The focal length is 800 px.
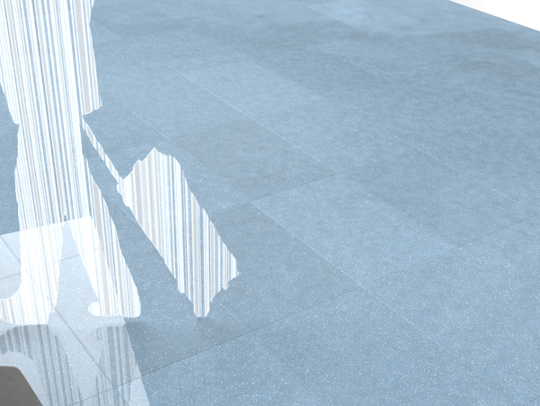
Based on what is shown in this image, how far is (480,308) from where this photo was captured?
2.81 meters

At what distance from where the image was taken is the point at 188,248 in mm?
2572

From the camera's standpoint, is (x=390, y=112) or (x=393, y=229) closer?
(x=393, y=229)

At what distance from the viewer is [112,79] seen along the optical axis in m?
4.60

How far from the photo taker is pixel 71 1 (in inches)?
84.5

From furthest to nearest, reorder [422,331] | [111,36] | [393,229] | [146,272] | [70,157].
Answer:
[111,36] → [393,229] → [146,272] → [422,331] → [70,157]

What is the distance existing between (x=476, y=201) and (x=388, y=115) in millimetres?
944

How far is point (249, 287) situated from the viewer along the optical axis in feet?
9.42

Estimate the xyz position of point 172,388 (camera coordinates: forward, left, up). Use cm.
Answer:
(240, 30, -56)

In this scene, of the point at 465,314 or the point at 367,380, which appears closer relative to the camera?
the point at 367,380

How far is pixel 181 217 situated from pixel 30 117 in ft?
1.80

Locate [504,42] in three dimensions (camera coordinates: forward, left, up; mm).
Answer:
(5391, -1559, 1060)

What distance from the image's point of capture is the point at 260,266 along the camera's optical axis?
3.00m

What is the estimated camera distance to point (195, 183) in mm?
3549

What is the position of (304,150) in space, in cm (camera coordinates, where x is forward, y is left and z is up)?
(387, -16, 25)

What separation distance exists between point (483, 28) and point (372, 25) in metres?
0.78

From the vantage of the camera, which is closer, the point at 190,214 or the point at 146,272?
the point at 190,214

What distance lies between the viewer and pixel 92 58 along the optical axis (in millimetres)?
2228

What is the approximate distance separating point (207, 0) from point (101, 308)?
153 inches

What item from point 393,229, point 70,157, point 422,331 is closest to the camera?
point 70,157

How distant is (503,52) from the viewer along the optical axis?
521 cm

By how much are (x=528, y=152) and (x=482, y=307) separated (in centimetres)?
137

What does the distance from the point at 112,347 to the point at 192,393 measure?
34 cm
